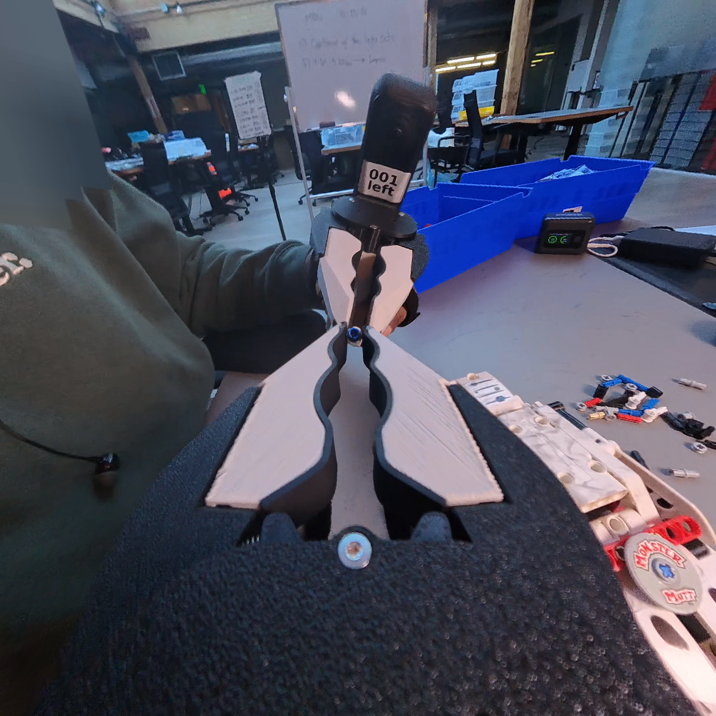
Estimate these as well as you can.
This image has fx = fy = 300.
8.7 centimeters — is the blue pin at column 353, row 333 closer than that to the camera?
no

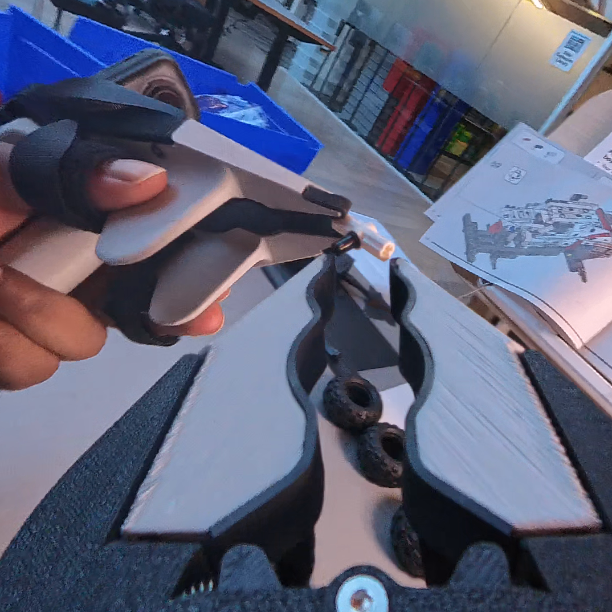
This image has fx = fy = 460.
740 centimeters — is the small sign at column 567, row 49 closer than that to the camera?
yes

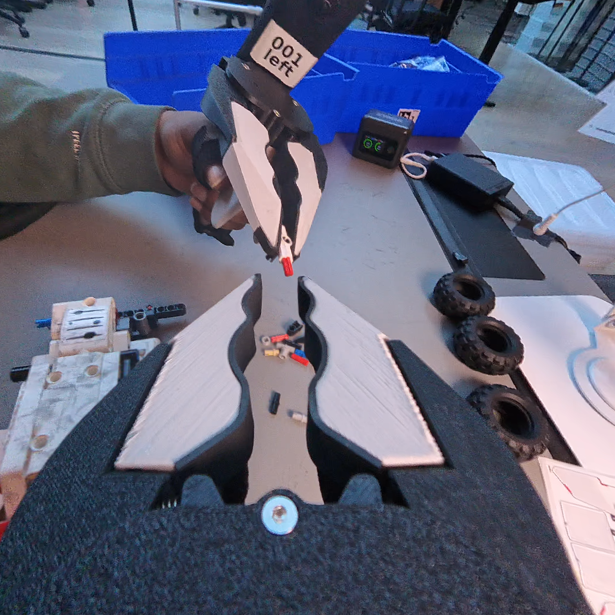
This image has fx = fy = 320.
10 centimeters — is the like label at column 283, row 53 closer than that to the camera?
no

